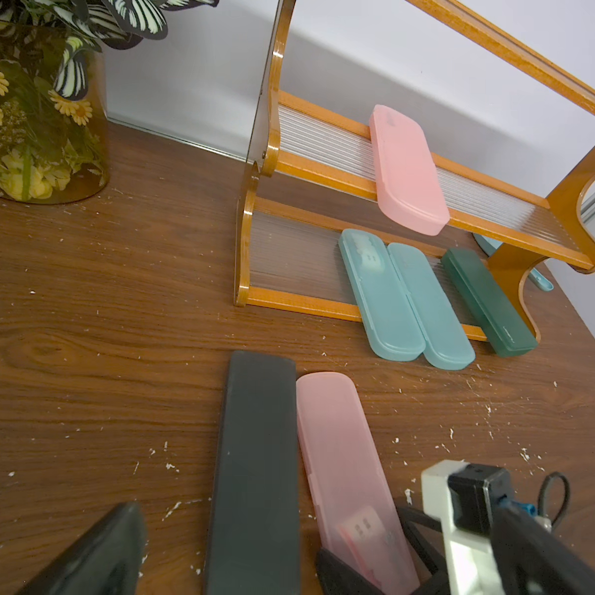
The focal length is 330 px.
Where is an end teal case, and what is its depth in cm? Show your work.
Location: (510, 337)
Edge pixels: (453, 248), (521, 354)
Span in pixels = √((521 − 453)² + (354 − 248)²) = 126 px
True span ≈ 19.4 cm
Distance from the camera = focal length × true span / span in pixels = 330 × 19.4 / 126 = 50.8 cm
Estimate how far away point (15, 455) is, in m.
0.247
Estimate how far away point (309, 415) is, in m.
0.330
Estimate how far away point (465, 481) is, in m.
0.193
